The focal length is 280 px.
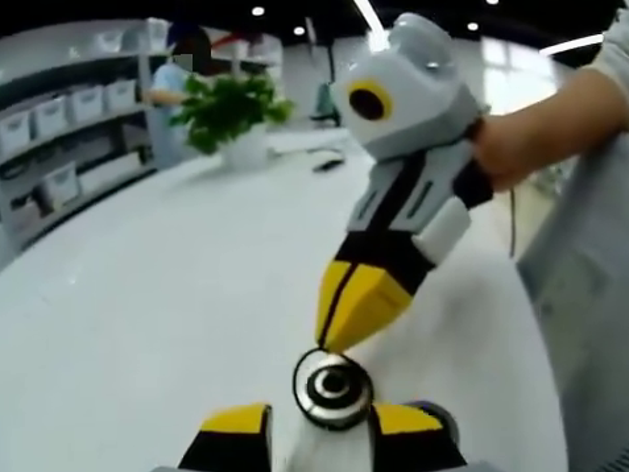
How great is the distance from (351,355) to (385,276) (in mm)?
82

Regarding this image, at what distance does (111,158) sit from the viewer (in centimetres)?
208.6

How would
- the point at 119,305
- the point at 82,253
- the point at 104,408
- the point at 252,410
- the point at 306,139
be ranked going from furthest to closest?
the point at 306,139 > the point at 82,253 > the point at 119,305 > the point at 104,408 > the point at 252,410

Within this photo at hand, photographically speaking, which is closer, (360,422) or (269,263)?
(360,422)

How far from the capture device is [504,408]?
0.382ft

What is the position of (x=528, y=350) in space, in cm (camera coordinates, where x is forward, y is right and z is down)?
(15.1, 16.1, 7.8)

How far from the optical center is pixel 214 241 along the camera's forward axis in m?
0.358

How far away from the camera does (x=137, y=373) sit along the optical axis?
0.165 m

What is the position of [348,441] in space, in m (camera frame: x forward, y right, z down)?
(0.119, 0.019, 0.108)

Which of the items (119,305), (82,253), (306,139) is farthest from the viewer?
(306,139)

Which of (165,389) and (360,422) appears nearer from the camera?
(360,422)

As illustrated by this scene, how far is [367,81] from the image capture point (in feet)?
0.453

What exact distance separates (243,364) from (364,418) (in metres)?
0.091

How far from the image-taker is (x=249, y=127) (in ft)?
2.362

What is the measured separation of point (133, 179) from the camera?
7.143 feet

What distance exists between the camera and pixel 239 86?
2.214ft

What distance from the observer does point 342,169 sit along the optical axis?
0.651 metres

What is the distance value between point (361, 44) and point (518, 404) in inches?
200.10

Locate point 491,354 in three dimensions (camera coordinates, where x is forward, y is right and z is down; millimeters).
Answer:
(156, 126, 79)

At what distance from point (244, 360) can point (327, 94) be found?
2.053m

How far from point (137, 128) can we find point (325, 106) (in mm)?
1844

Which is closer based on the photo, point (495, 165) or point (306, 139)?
point (495, 165)

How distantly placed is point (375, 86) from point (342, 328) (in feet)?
0.426
